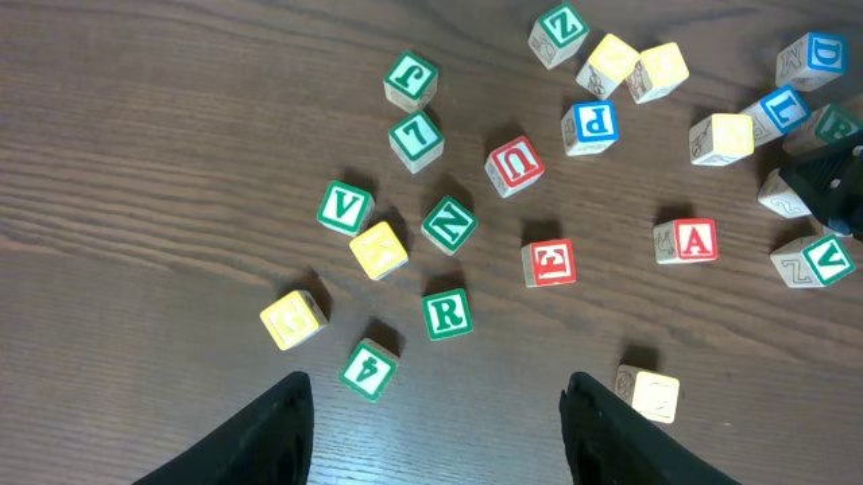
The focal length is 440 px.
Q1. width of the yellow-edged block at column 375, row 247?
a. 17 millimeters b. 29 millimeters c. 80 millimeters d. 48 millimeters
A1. b.

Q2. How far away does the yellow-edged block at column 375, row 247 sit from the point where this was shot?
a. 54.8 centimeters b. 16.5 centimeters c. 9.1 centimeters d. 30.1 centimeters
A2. d.

